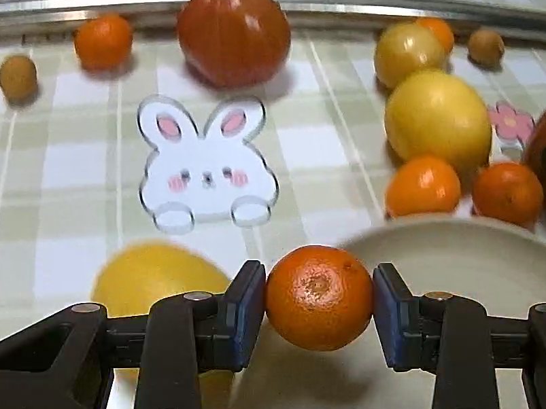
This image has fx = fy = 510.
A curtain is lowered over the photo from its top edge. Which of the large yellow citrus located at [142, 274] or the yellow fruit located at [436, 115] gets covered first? the yellow fruit
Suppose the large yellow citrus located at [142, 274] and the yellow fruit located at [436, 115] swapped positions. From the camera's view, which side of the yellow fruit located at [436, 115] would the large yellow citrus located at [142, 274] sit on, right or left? right
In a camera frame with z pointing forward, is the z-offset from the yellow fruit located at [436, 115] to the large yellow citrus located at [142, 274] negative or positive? negative
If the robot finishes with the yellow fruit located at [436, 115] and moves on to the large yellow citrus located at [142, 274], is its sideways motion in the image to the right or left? left
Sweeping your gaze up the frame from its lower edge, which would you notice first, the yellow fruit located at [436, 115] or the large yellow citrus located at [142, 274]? the large yellow citrus
